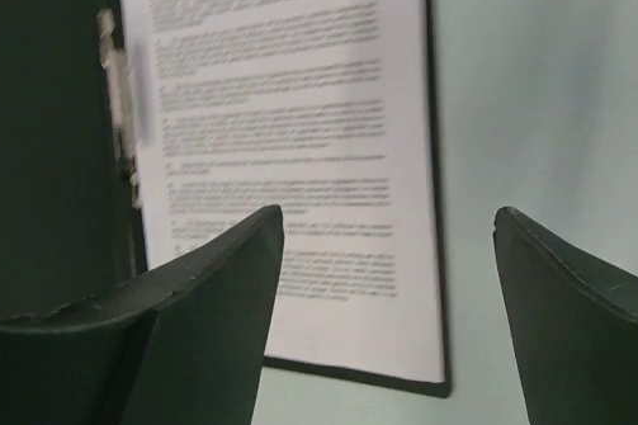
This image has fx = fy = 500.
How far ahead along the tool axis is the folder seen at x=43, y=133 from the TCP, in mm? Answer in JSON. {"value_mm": 182}
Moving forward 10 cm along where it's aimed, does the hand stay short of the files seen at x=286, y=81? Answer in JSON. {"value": true}
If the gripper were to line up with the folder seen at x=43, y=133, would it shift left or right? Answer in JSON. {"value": "left"}
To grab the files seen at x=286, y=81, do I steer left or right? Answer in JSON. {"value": "left"}
